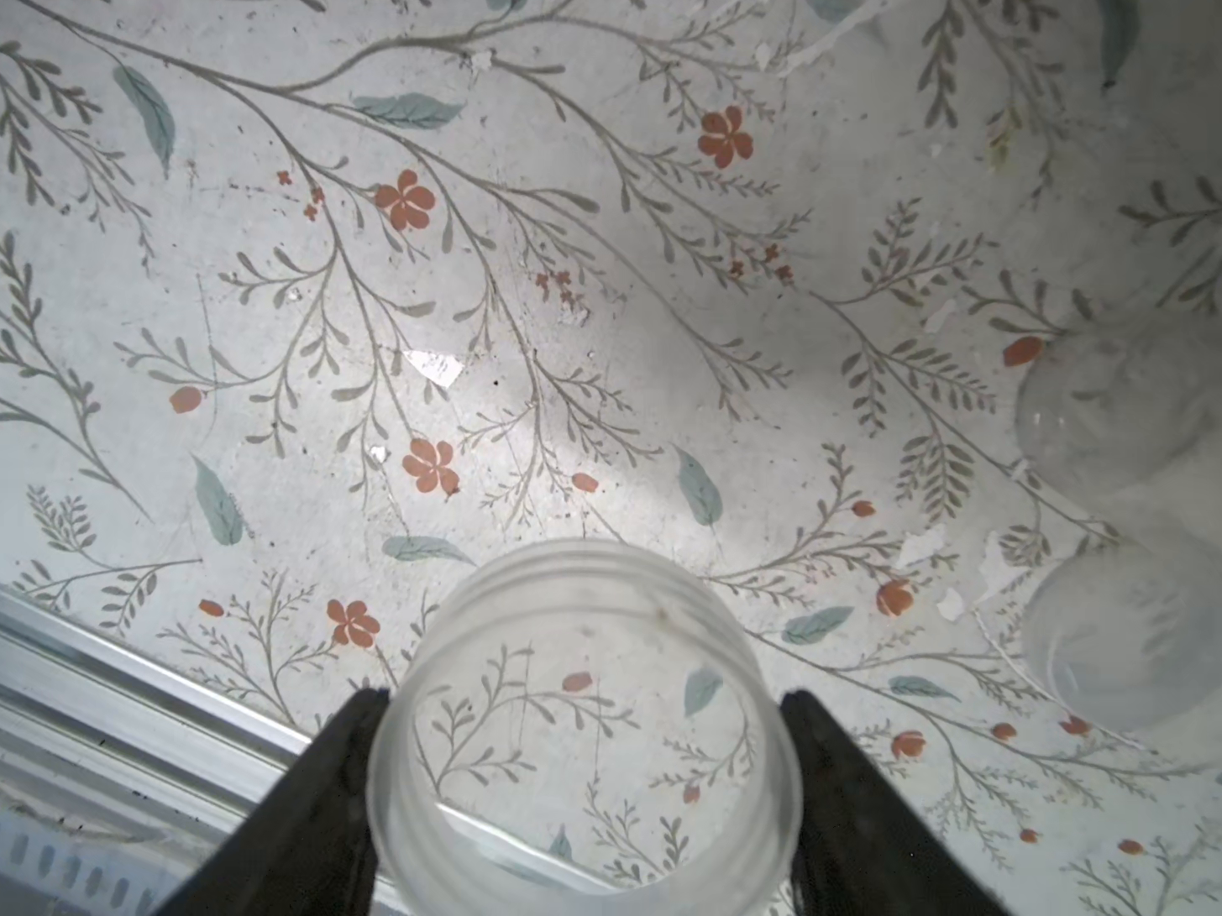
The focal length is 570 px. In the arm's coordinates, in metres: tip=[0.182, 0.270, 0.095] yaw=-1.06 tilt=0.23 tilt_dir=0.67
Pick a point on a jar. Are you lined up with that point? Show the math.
Jar: at (584, 771)
Spot straight below the gripper: (605, 506)
Gap right in the image ≈ -0.006 m
Gap up in the image ≈ -0.100 m
Image right, in the arm's axes = (cos(yaw), sin(yaw)) = (cos(-1.06), sin(-1.06)) = (0.489, -0.872)
Image up, in the arm's axes = (-sin(yaw), cos(yaw)) = (0.872, 0.489)
Move = gap right × image right + gap up × image up = -0.006 × (0.489, -0.872) + (-0.100) × (0.872, 0.489) = (-0.090, -0.044) m
Target = tip + move = (0.182, 0.270) + (-0.090, -0.044) = (0.092, 0.226) m
Length of the move = √((-0.090)² + (-0.044)²) = 0.100 m
Lined up (within 0.02 m)? 0.100 ≥ 0.02, so no
